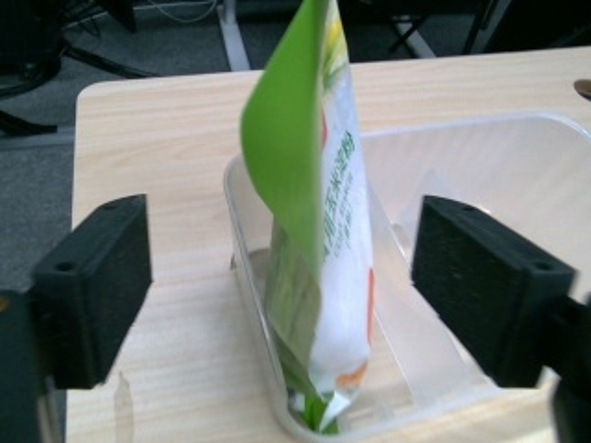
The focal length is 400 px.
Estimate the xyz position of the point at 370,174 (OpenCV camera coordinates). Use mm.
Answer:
(48, -31, 267)

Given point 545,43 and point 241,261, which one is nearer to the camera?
point 241,261

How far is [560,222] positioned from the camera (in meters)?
0.290

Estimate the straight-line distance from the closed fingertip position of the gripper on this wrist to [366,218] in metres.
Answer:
0.089

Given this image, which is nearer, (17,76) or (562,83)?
(562,83)

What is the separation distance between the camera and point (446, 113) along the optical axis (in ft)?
1.367

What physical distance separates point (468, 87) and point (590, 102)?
13.2cm

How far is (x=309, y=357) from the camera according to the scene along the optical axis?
0.169 metres

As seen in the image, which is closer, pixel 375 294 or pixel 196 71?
pixel 375 294

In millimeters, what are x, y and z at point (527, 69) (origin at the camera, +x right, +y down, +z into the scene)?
(265, -175, 486)

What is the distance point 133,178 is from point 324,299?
21.9 cm

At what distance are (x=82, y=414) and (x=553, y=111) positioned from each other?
1.646ft

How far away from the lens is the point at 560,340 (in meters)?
0.075

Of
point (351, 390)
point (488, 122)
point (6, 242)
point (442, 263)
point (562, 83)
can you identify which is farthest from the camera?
point (6, 242)

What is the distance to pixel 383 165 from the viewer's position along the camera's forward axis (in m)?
0.264

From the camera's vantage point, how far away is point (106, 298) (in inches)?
2.86

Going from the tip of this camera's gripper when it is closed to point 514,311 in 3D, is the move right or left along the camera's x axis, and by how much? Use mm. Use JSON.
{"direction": "right", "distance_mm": 41}

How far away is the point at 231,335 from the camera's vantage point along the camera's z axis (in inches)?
9.85

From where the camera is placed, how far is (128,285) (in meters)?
0.084

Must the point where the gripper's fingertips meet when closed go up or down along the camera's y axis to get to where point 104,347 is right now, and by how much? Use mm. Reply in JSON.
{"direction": "down", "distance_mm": 22}

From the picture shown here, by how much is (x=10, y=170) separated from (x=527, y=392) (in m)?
1.243

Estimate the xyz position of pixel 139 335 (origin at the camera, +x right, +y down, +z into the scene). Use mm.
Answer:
(-97, 71, 240)

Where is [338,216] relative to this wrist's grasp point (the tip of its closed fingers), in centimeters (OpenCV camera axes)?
(1.9, -0.4, 6.0)

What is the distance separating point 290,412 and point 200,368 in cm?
6.6

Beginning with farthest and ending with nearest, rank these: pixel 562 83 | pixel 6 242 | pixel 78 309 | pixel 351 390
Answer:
pixel 6 242 > pixel 562 83 > pixel 351 390 > pixel 78 309

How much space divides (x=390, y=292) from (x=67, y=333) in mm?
210

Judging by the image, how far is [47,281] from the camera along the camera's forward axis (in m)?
0.065
